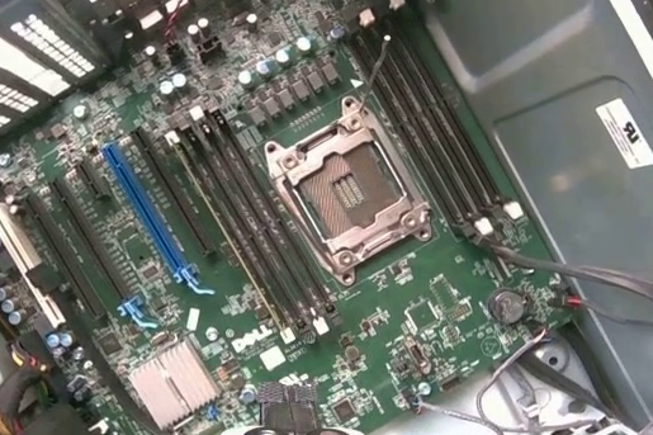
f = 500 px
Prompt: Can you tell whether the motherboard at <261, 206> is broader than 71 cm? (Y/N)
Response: N

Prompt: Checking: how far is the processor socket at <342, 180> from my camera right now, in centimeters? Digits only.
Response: 31.4

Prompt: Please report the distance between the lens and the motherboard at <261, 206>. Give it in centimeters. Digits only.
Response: 31.6

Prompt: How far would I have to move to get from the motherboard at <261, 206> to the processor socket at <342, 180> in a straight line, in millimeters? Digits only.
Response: 53

